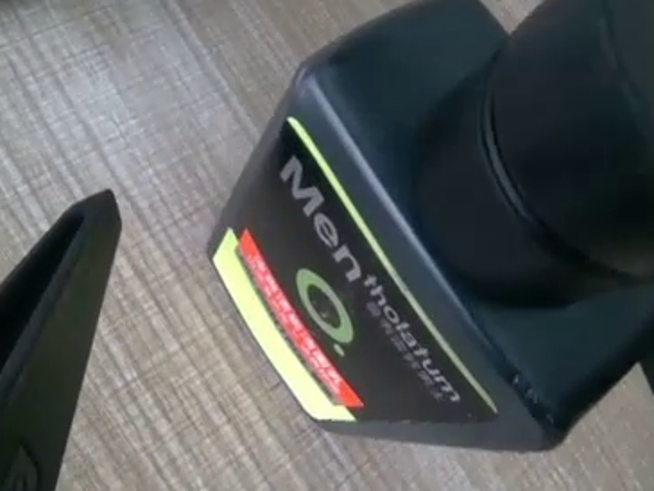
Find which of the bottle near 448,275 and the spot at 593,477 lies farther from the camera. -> the spot at 593,477
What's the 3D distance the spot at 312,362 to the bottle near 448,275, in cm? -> 6.0 cm
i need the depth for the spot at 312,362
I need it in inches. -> 5.2 in
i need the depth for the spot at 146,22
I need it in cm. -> 17.7 cm
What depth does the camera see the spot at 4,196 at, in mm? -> 153 mm
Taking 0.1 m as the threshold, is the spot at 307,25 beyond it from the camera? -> yes
